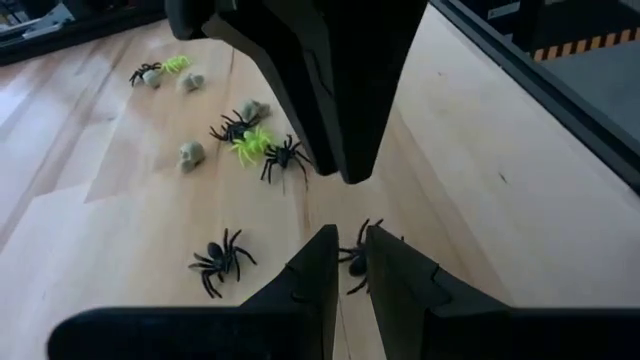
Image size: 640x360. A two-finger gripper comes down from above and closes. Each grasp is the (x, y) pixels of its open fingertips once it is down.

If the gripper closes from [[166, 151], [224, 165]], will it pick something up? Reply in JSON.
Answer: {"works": true}

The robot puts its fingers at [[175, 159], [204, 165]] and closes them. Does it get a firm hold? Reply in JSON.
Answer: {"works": true}

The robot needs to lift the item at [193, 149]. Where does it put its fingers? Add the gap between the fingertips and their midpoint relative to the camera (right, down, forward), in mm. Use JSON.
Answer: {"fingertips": [[178, 153], [208, 166]], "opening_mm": 30, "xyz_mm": [-80, -15, 200]}

